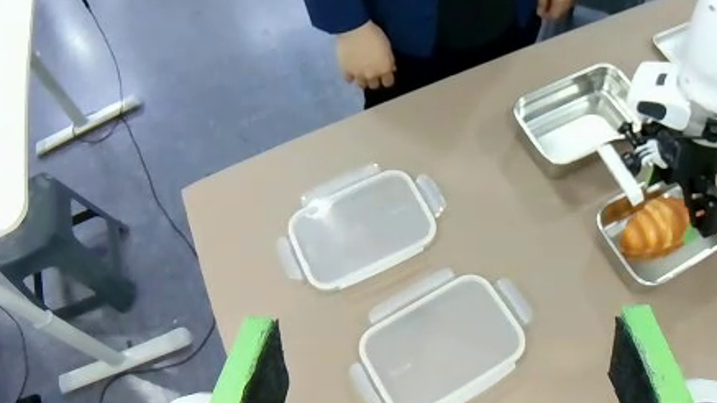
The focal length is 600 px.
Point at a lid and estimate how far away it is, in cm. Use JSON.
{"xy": [447, 346], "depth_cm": 71.1}
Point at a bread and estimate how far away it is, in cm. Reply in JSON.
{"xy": [655, 231], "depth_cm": 68.3}
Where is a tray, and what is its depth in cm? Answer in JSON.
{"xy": [648, 272], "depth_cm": 74.9}
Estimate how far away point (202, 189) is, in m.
0.839
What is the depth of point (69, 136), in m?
1.988
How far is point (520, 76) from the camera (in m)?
0.934
